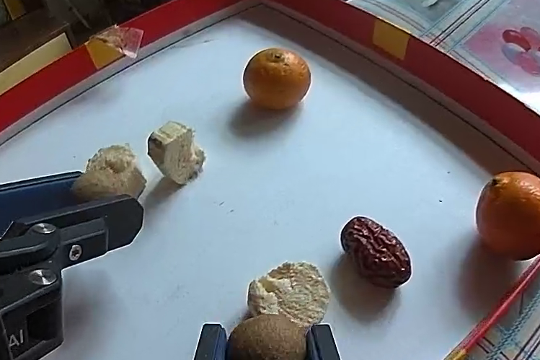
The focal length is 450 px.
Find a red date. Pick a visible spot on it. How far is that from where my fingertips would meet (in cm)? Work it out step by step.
Where the fingertips would meet: pixel (262, 350), depth ≈ 12.9 cm
Red date: pixel (375, 251), depth ≈ 15.5 cm
Ahead = object depth - fingertip depth = 15.5 - 12.9 = 2.6 cm
Right of the fingertips ≈ 4.1 cm
Down from the fingertips ≈ -2.8 cm
Total distance = √(ahead² + right² + down²) = √(2.6² + 4.1² + (-2.8)²) = 5.6 cm
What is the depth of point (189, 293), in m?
0.171
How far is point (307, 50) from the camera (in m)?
0.257
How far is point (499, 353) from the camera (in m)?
0.145
